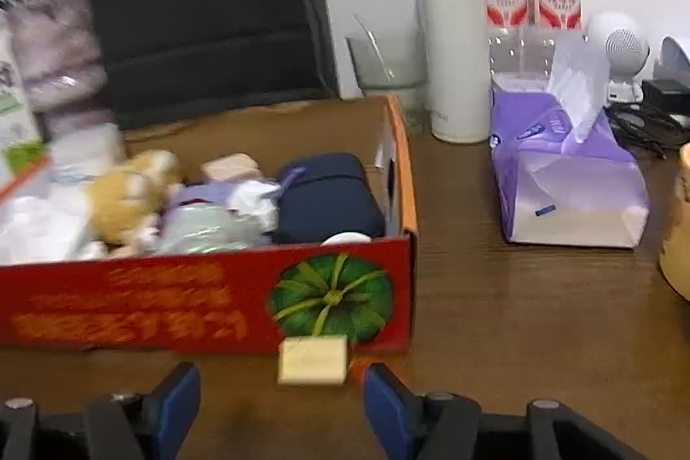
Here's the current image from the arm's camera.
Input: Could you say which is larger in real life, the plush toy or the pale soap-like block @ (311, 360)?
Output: plush toy
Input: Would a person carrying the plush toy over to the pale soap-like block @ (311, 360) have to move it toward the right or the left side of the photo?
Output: right
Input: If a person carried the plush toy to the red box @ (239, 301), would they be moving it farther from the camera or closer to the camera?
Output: closer
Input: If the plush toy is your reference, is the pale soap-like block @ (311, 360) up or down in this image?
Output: down
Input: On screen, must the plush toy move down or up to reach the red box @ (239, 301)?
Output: down
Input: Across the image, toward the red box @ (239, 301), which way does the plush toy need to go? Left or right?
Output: right
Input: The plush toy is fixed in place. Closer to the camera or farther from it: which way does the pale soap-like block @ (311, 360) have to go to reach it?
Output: farther
